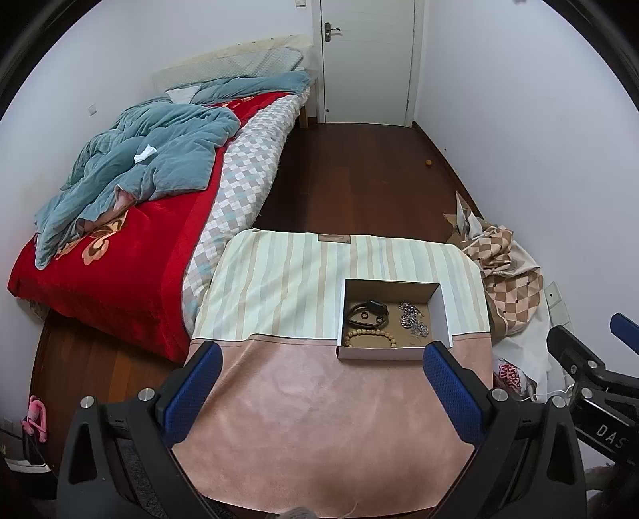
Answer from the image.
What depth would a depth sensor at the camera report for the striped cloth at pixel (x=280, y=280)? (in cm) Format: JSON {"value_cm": 49.0}
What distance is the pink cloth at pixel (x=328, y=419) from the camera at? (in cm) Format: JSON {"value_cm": 33.8}
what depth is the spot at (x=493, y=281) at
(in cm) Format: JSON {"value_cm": 77.5}
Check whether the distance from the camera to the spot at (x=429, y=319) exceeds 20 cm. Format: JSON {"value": true}
